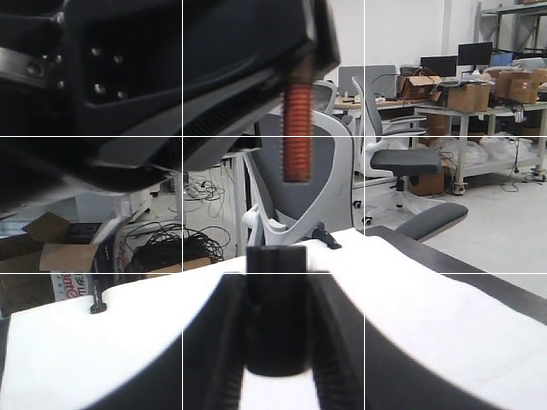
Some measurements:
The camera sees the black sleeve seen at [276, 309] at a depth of 10.6 cm.
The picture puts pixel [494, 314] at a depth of 54.7 cm.
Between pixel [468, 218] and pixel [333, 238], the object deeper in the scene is pixel [468, 218].
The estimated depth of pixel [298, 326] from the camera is 10.7 cm.
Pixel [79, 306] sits 60.8 cm from the camera.
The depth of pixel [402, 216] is 285.2 cm.
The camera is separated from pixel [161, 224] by 286.9 cm.
